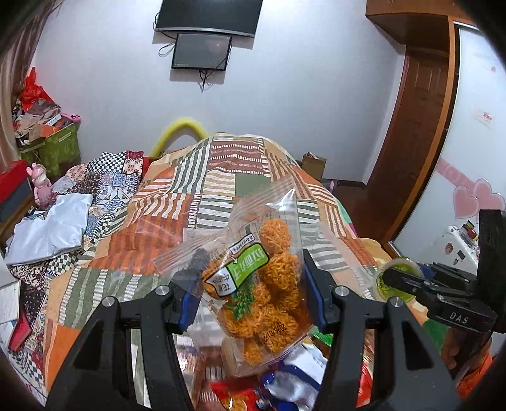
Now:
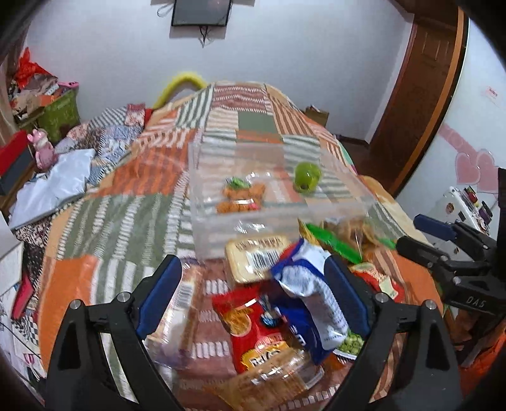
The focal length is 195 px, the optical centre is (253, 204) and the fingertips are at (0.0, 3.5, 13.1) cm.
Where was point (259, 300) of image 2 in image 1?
[254, 390]
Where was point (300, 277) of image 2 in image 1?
[289, 383]
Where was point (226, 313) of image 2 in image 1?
[224, 399]
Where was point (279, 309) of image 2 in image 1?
[270, 402]
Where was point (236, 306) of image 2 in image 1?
[233, 394]
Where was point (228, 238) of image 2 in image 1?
[224, 336]
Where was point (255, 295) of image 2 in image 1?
[250, 385]
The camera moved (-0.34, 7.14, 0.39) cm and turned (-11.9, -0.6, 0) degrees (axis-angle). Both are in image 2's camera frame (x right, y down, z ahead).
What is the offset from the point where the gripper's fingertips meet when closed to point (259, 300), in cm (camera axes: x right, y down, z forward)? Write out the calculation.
In image 1: (254, 390)
Lens distortion: too large to triangulate
Depth ≈ 16.2 cm
Right of the camera ≈ 0.5 cm
Down from the camera ≈ 8.8 cm
From the fingertips = (right, down, depth) − fingertips = (0.5, 8.8, 16.2) − (0.0, 3.5, 13.1) = (0.5, 5.3, 3.1) cm
Between the fingers? no
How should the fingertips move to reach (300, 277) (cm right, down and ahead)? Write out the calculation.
In image 1: (289, 383)
Lens distortion: too large to triangulate
Depth ≈ 13.2 cm
Right of the camera ≈ 3.4 cm
Down from the camera ≈ 5.3 cm
From the fingertips = (right, down, depth) − fingertips = (3.4, 5.3, 13.2) − (0.0, 3.5, 13.1) = (3.4, 1.8, 0.1) cm
Between the fingers? maybe
